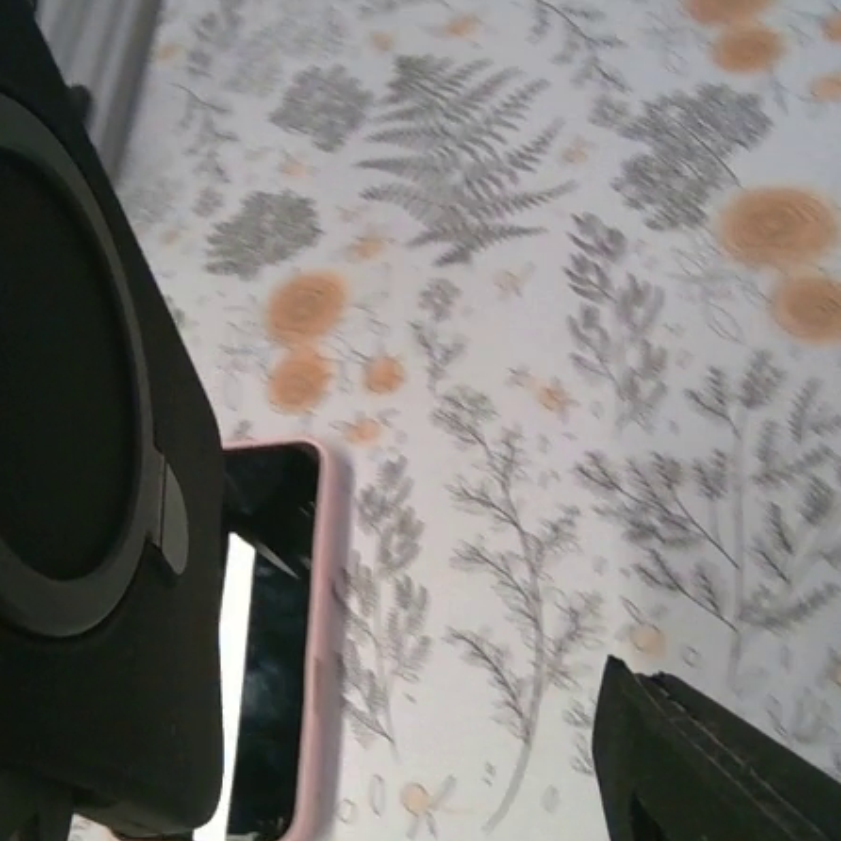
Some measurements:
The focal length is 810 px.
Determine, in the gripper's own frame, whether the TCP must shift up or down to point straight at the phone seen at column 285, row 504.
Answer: down
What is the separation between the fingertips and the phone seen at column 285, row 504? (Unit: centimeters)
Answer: 21.9 centimetres
